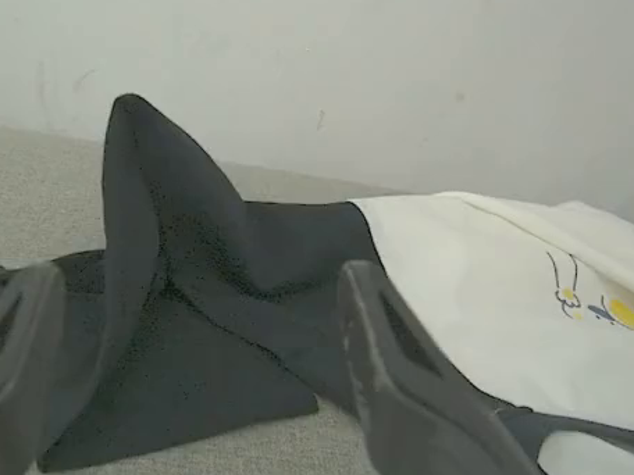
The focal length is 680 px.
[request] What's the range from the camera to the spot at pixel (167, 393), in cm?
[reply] 26.9 centimetres
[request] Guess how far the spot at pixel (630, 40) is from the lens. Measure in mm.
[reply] 652 millimetres
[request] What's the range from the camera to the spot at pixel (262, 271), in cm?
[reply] 32.3 centimetres
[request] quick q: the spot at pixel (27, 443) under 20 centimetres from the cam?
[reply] yep
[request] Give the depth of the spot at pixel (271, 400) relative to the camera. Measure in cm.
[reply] 27.9 centimetres
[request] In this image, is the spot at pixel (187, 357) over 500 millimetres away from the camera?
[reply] nope
